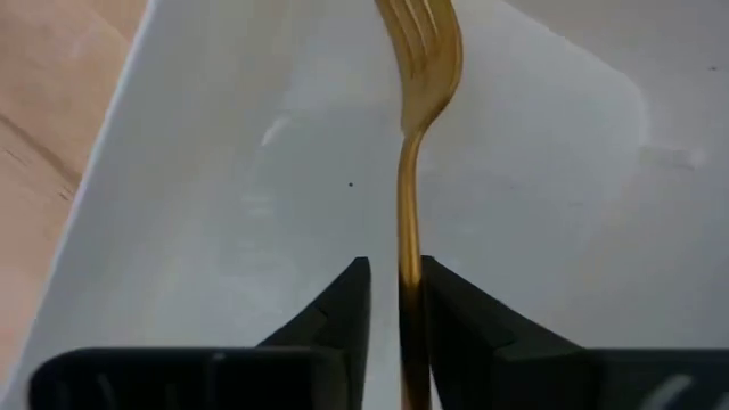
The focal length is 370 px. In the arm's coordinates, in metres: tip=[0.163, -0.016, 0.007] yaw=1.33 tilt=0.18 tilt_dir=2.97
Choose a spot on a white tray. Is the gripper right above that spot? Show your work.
White tray: pixel (234, 204)
Where the gripper would land: (397, 269)
Offset right in the picture: about -0.056 m
Offset up in the picture: about 0.015 m
Picture right, in the arm's axes = (cos(yaw), sin(yaw)) = (cos(1.33), sin(1.33)) = (0.238, 0.971)
Picture up, in the arm's axes = (-sin(yaw), cos(yaw)) = (-0.971, 0.238)
Move = offset right * picture right + offset up * picture up = -0.056 * (0.238, 0.971) + 0.015 * (-0.971, 0.238) = (-0.028, -0.051) m
New position = tip + move = (0.163, -0.016) + (-0.028, -0.051) = (0.135, -0.067) m
Length of the move = sqrt((-0.028)^2 + (-0.051)^2) = 0.058 m
Lined up (within 0.02 m)? 0.058 >= 0.02, so no
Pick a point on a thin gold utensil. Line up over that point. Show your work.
Thin gold utensil: pixel (422, 22)
Where the gripper would land: (397, 269)
Offset right in the picture: about 0.008 m
Offset up in the picture: about 0.074 m
Picture right, in the arm's axes = (cos(yaw), sin(yaw)) = (cos(1.33), sin(1.33)) = (0.238, 0.971)
Picture up, in the arm's axes = (-sin(yaw), cos(yaw)) = (-0.971, 0.238)
Move = offset right * picture right + offset up * picture up = 0.008 * (0.238, 0.971) + 0.074 * (-0.971, 0.238) = (-0.070, 0.025) m
New position = tip + move = (0.163, -0.016) + (-0.070, 0.025) = (0.093, 0.009) m
Length of the move = sqrt((-0.070)^2 + 0.025^2) = 0.074 m
Lined up before moving (within 0.02 m)? 0.074 >= 0.02, so no
